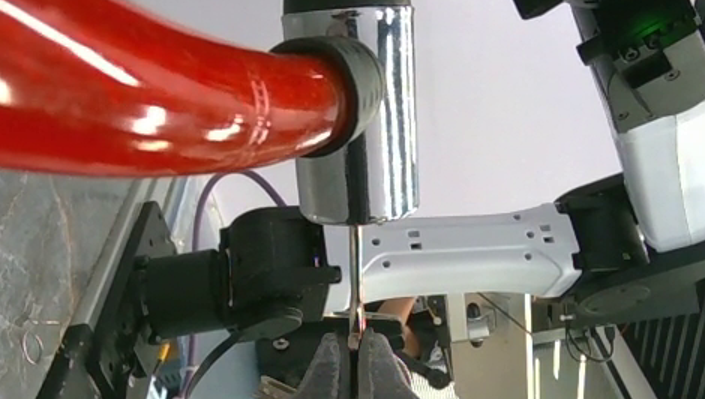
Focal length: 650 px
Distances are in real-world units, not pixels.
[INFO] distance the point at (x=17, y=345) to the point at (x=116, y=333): 10.0 centimeters
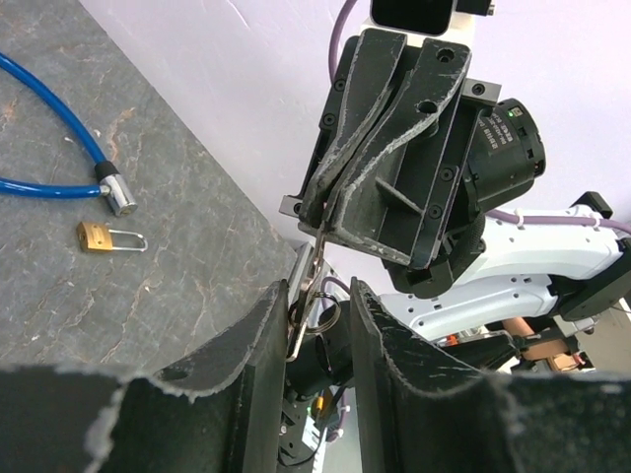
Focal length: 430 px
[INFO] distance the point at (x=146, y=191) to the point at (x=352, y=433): 42.4 centimeters
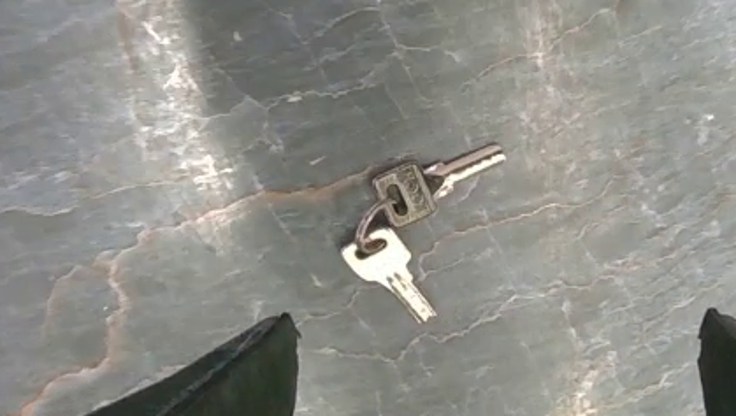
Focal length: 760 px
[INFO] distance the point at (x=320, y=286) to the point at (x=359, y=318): 1.7 centimeters
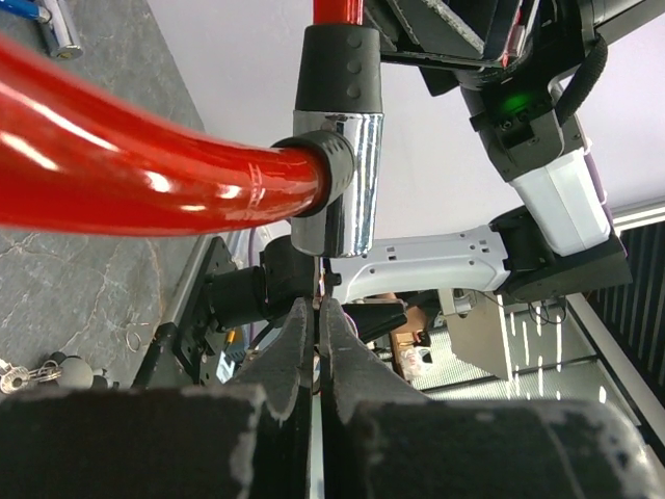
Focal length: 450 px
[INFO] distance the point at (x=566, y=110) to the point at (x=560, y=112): 0.4 centimeters
